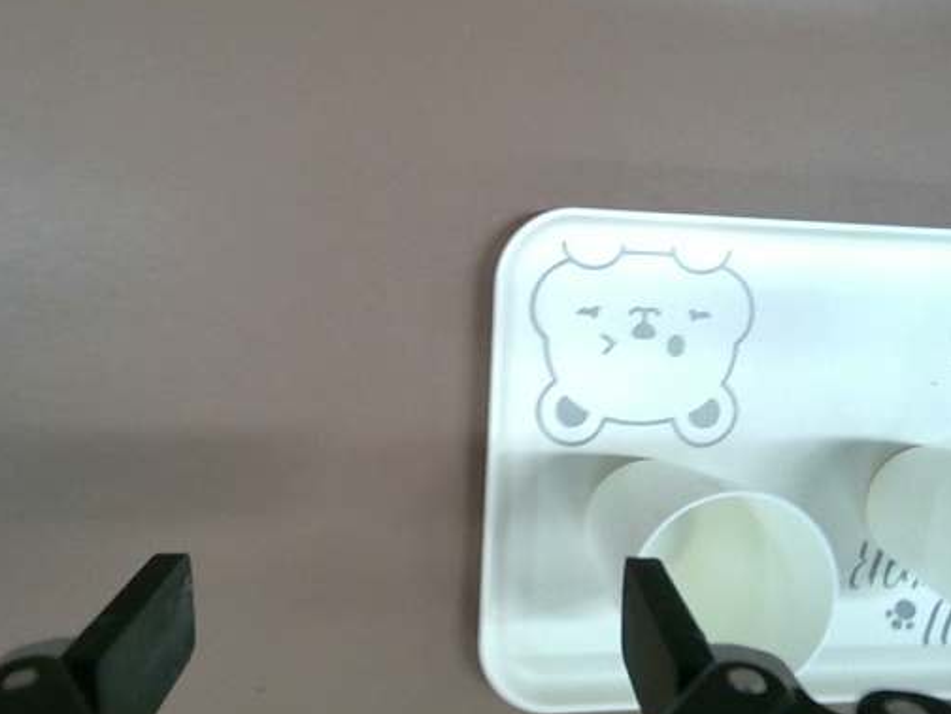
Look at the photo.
**Question:** To spot the cup near the beginning of an edge-to-edge sweep of the photo, should the sweep begin at the left or right edge?
A: left
B: right
**Answer:** B

**Question:** To put the cup at the image centre by sliding the object itself, should it move left or right?
A: right
B: left
**Answer:** B

